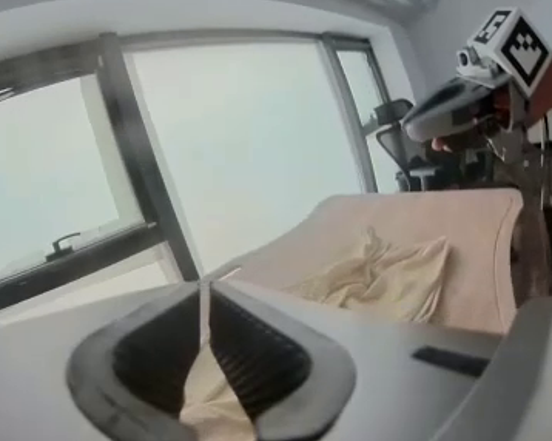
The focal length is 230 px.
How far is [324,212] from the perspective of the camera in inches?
41.00

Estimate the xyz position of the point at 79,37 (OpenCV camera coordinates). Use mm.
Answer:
(-764, -736, 526)

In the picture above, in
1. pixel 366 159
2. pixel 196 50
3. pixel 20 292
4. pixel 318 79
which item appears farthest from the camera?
pixel 366 159

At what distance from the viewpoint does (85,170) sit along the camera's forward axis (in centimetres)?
71.6

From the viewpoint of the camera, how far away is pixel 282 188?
142.0 cm

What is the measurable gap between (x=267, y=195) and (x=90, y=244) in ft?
3.09

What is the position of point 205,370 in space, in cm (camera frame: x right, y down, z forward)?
(-11.7, 29.8, 41.7)

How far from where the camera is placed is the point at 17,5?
0.21m

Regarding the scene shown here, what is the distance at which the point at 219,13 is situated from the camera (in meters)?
0.85

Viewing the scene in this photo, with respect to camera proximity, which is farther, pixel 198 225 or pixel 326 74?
pixel 326 74

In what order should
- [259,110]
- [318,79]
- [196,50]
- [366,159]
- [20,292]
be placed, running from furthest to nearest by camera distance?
[366,159], [318,79], [259,110], [196,50], [20,292]

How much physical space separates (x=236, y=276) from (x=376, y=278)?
1.301ft

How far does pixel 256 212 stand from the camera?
1.30 metres

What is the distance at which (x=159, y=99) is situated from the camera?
88.9cm

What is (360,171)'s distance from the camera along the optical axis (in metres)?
2.00

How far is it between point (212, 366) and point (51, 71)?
114.4cm

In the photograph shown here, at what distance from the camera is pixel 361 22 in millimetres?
1584

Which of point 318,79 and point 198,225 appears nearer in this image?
point 198,225

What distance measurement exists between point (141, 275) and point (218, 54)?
123.9 centimetres

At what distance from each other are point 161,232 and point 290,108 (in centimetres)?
113.3

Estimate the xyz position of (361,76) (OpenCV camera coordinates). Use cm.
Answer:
(92.1, -135.3, 206.1)

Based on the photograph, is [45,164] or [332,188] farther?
[332,188]

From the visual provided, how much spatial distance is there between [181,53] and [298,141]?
90.7cm
